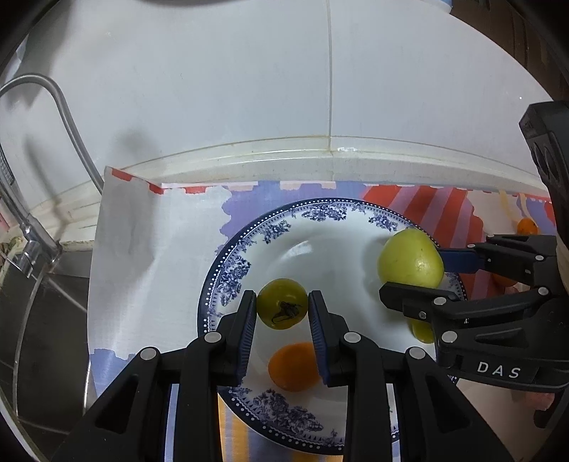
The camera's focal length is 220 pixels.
<question>quick q: the small green tomato at pixel (283, 304) farther from cam than the white tiled wall at pixel (249, 89)? (yes/no)</question>
<answer>No.</answer>
<question>quick q: the blue-and-white patterned plate at pixel (270, 231) farther from cam than the small orange fruit at pixel (293, 366)? (yes/no)</question>
<answer>Yes.</answer>
<question>quick q: pixel (216, 139) farther from cam than the green apple at pixel (411, 263)? (yes/no)</question>
<answer>Yes.</answer>
<question>quick q: pixel (344, 256) farther from cam than pixel (266, 320)? (yes/no)</question>
<answer>Yes.</answer>
<question>quick q: pixel (195, 84) farther from cam than pixel (136, 167)? (yes/no)</question>
<answer>No.</answer>
<question>Estimate how far from the lens pixel (264, 209) is. Answer in centimetres.</question>
<answer>21.8</answer>
<question>How far does the camera sit from pixel (216, 100)? Answer in centimetres.</question>
<answer>18.0</answer>
